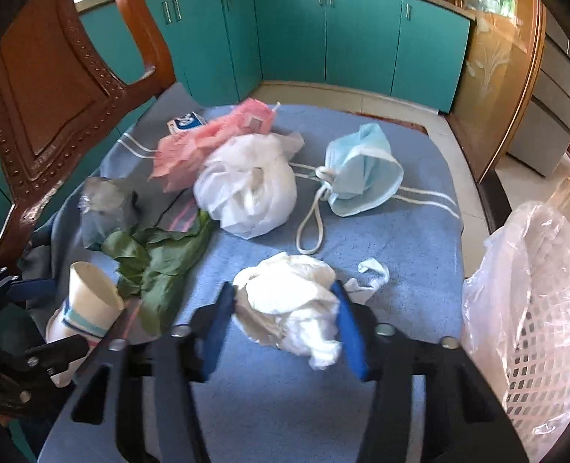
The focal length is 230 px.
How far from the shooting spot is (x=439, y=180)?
0.187 metres

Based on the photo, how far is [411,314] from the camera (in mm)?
126

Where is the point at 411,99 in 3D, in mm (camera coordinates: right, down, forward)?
(800, -830, 1111)

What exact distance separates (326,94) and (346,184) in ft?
4.412

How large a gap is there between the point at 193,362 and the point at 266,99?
1396mm

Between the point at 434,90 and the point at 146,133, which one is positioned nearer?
the point at 146,133

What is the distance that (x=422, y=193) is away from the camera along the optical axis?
0.590ft

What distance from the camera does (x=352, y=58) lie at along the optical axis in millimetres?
1020

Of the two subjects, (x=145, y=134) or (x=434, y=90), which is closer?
(x=145, y=134)

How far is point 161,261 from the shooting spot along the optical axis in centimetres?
15.0

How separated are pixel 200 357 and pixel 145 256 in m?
0.118

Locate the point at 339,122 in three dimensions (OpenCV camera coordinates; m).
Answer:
(0.065, -0.129, 0.244)

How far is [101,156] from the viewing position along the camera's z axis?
0.808 ft

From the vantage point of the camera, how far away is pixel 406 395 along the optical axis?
0.044 metres

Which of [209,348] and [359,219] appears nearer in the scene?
[209,348]

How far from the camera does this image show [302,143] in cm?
20.1

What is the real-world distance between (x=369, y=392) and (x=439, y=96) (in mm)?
1587
